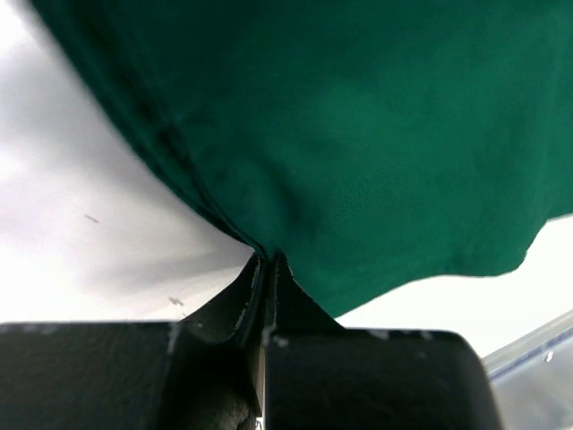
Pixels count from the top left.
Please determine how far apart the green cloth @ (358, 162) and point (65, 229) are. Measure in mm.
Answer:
roughly 107 mm
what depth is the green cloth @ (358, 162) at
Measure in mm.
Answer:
138 mm from the camera.
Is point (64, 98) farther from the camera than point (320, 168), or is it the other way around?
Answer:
That would be point (320, 168).
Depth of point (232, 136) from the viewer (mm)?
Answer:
Roughly 117 mm from the viewpoint.
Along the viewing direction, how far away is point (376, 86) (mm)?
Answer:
It's about 123 mm away.
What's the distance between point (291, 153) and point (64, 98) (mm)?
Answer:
My estimate is 71 mm.
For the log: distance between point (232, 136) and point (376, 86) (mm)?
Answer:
Approximately 54 mm.
